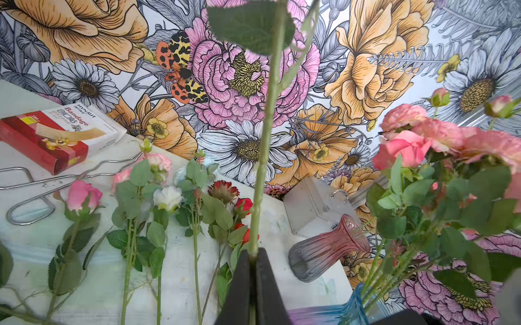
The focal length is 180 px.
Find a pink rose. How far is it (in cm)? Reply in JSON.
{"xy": [409, 145], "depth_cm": 29.2}
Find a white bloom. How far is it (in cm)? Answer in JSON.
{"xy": [167, 197], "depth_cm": 39.1}
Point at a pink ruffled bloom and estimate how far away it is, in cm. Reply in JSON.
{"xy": [407, 114], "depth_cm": 33.9}
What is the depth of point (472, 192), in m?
0.267
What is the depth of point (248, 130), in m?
0.562
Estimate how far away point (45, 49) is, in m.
0.369
